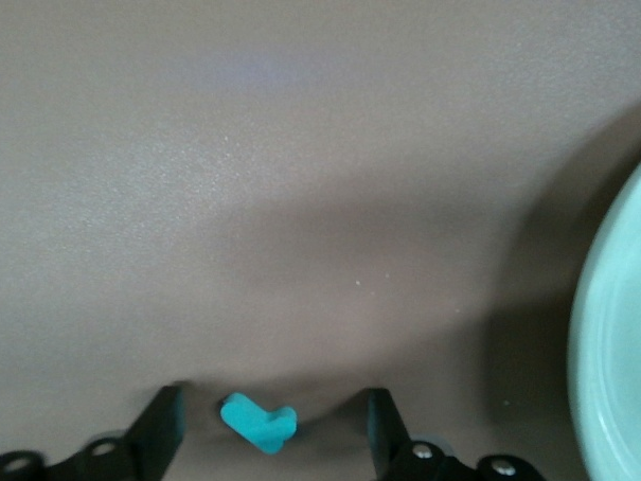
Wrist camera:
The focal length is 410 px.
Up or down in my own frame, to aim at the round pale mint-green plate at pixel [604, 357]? up
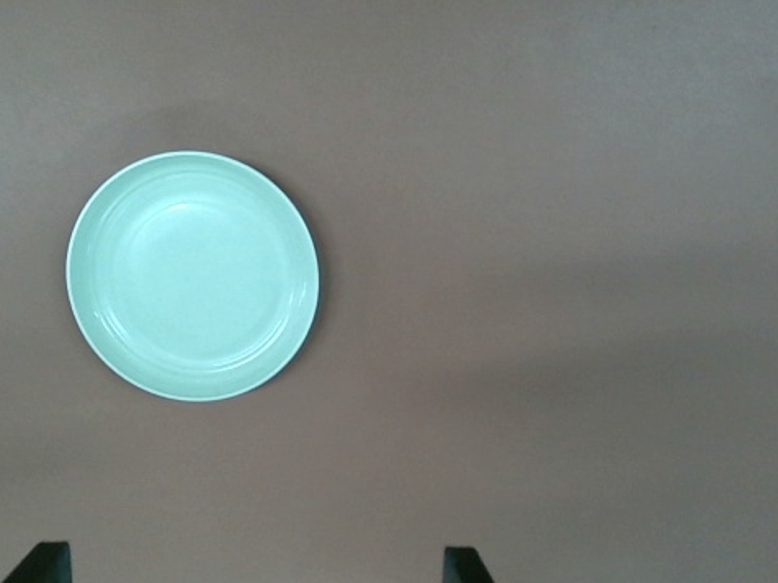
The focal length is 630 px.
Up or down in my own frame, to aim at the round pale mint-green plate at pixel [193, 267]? up
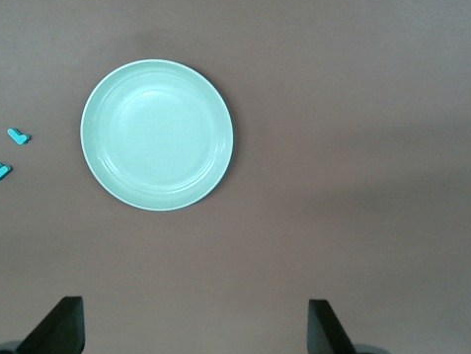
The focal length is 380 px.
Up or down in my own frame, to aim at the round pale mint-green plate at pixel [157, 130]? up
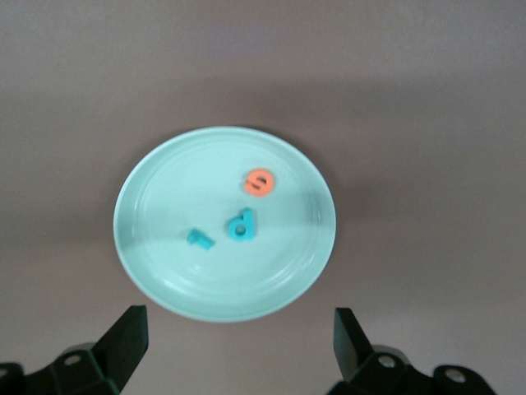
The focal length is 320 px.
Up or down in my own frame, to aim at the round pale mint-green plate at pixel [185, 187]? up
